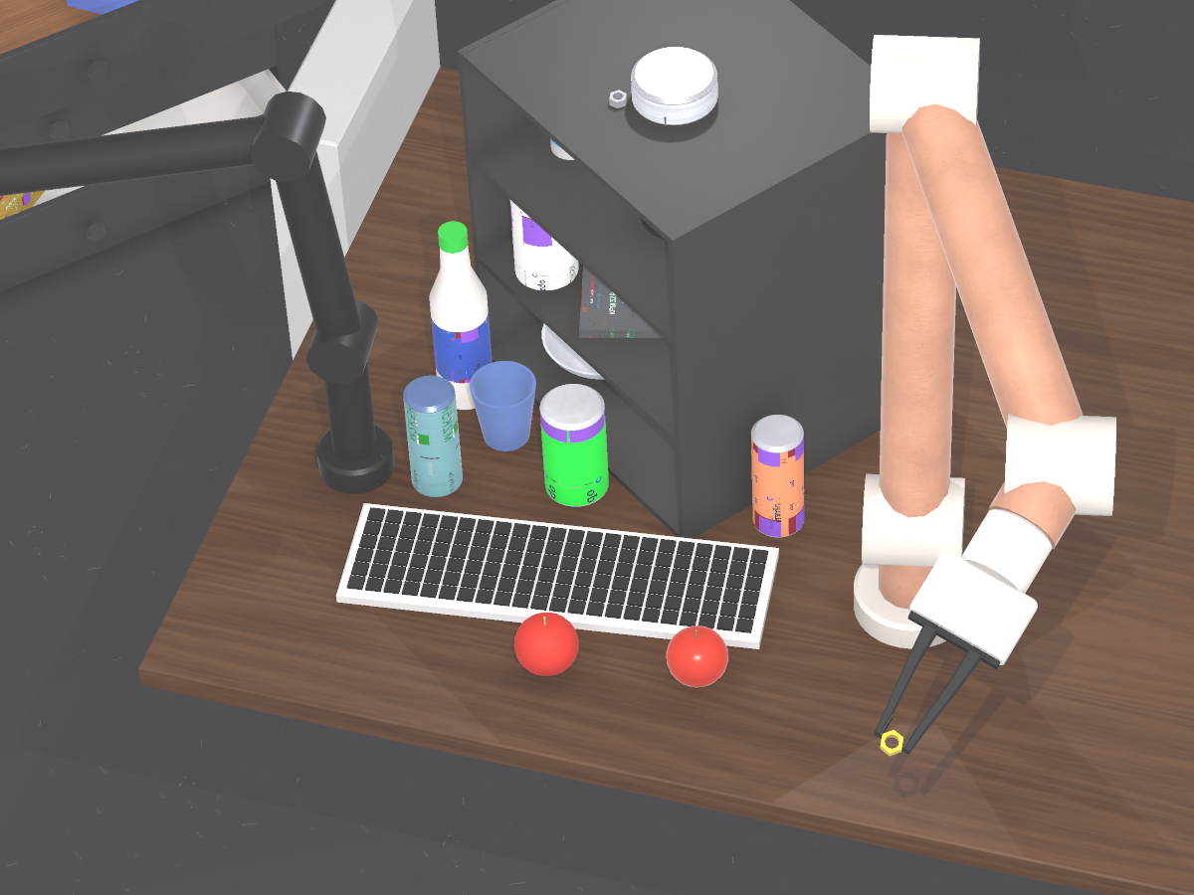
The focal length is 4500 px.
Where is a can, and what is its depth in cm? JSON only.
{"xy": [433, 436], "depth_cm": 459.2}
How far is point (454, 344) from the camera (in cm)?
468.1
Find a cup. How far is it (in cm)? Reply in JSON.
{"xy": [503, 403], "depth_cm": 472.2}
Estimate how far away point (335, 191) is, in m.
5.834
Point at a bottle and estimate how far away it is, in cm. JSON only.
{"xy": [459, 314], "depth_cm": 465.0}
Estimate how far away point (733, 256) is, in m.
4.370
